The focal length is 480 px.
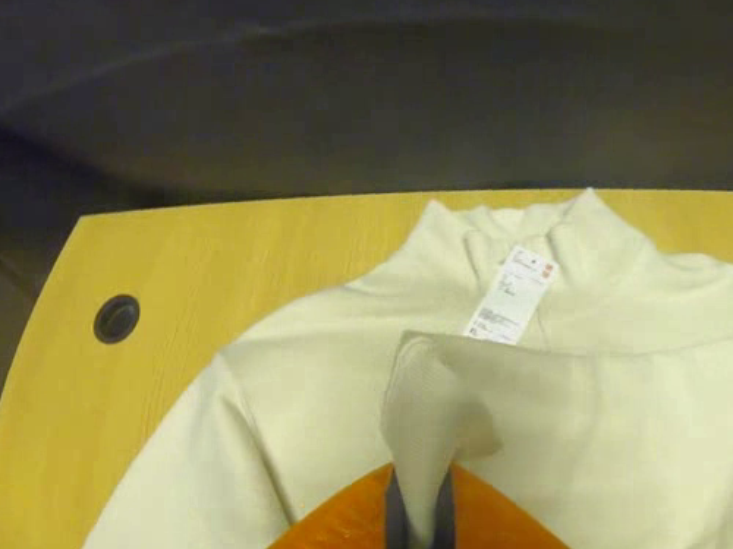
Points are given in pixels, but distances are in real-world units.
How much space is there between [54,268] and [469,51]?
1.653 ft

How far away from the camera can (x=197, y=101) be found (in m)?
0.354

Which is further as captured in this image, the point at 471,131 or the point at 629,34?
the point at 471,131

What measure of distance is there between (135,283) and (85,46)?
25.6 centimetres

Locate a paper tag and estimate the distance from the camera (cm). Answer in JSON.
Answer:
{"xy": [510, 299], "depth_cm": 32.3}

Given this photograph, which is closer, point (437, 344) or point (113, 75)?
point (437, 344)

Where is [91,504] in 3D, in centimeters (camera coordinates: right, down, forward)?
(-23.4, 21.0, 29.3)

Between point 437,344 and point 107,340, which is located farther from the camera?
point 107,340

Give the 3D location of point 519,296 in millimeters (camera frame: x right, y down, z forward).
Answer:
(109, 18, 322)

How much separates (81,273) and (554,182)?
50.1cm

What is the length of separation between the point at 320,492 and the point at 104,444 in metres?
0.202

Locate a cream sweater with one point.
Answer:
(657, 438)

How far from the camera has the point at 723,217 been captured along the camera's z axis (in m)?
0.347

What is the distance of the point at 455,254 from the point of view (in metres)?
0.354

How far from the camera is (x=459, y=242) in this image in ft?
1.180

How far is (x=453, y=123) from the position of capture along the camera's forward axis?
358 mm

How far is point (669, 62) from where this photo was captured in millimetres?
264

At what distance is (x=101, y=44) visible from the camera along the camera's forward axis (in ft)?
0.959

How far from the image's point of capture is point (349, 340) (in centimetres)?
33.1

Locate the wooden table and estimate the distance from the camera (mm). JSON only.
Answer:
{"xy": [144, 394], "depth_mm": 347}
